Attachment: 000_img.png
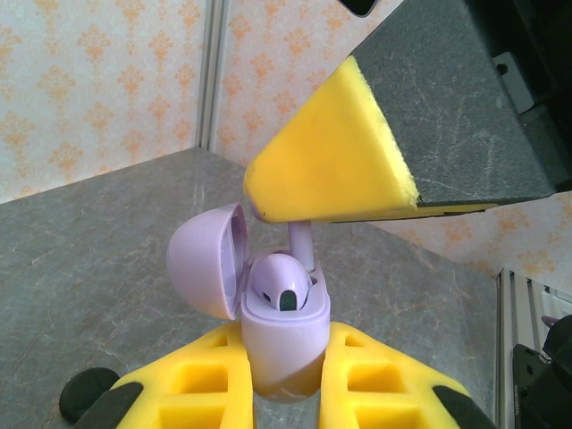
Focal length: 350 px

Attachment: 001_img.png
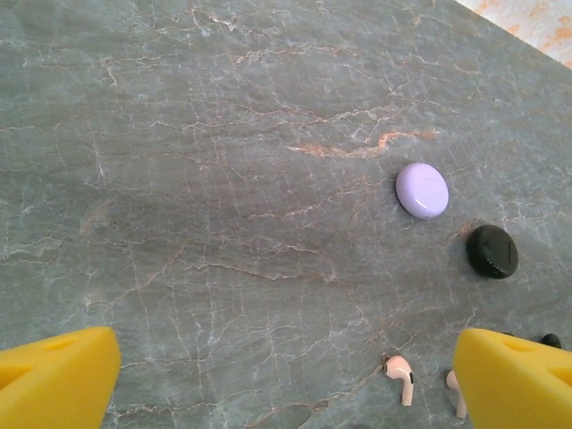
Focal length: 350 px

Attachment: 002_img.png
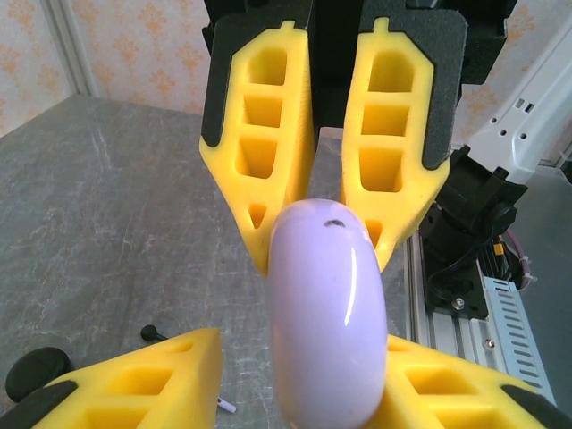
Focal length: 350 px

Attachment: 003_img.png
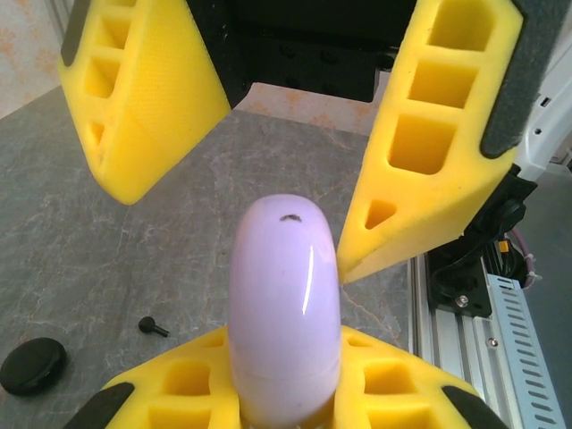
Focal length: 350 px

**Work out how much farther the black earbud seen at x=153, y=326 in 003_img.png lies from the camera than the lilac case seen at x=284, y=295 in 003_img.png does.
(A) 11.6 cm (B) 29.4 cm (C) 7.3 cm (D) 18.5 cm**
B

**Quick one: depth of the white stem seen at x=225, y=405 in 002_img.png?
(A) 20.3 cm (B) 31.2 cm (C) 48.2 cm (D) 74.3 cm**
B

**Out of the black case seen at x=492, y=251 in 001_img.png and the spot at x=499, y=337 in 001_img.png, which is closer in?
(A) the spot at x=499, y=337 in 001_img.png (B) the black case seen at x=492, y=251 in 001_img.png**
A

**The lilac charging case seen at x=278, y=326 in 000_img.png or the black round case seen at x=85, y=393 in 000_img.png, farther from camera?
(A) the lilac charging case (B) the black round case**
B

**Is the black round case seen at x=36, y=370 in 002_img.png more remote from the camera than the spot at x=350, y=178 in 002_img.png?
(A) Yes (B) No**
A

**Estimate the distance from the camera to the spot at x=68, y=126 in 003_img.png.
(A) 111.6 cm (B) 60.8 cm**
B

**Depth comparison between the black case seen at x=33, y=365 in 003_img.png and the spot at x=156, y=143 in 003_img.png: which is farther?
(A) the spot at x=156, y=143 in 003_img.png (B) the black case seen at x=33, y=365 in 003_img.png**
B

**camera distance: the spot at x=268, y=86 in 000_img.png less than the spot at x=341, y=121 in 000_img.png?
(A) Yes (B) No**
B

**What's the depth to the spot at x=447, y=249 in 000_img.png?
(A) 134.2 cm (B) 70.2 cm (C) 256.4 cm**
B

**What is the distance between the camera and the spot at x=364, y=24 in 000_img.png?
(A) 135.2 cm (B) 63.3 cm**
B

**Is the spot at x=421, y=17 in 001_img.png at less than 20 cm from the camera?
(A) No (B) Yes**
A

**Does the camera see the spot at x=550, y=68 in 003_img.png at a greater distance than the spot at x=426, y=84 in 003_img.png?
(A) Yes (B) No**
A

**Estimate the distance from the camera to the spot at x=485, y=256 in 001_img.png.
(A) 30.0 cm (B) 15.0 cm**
A

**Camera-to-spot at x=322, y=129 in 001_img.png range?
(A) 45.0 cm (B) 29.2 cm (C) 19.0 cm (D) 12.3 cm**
B

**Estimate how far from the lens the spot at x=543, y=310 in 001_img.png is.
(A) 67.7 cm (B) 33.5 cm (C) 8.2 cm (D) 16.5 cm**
B

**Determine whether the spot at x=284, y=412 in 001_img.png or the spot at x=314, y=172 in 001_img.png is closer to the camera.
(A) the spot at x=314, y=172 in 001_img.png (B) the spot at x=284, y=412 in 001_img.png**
B

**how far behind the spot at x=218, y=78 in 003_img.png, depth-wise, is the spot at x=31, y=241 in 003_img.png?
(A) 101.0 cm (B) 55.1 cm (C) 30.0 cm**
C

